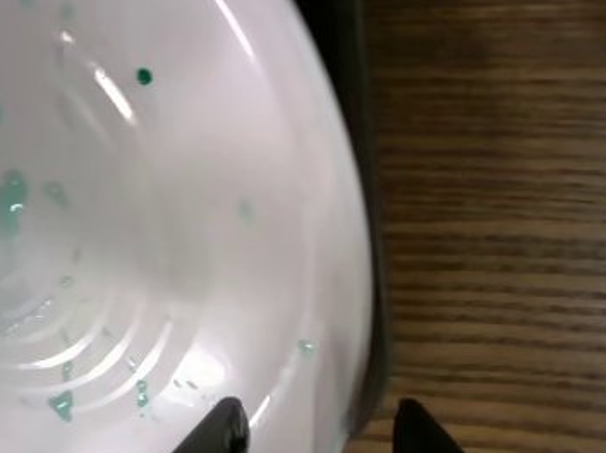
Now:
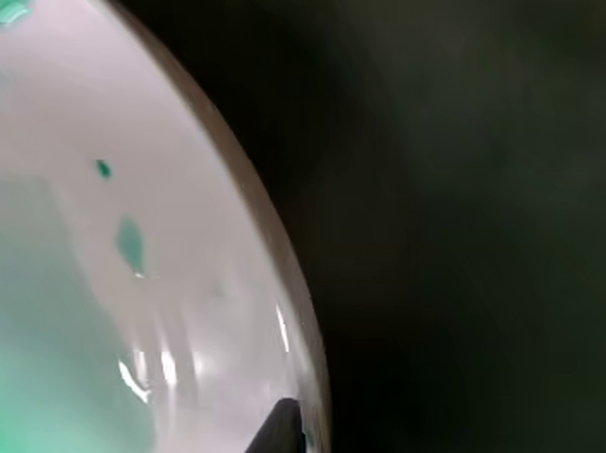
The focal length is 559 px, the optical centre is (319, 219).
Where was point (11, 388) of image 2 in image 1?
out of view
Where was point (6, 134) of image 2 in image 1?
out of view
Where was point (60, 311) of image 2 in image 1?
out of view
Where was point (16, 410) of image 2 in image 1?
out of view
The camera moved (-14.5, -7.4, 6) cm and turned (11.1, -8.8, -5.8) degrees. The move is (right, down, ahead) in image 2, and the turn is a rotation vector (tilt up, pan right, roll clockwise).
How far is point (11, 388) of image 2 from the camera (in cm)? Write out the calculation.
Same point in image 1: out of view, so can't triangulate
Depth by eye ≈ 13.8 cm
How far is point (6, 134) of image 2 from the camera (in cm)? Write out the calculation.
Same point in image 1: out of view, so can't triangulate
Depth by eye ≈ 11.8 cm
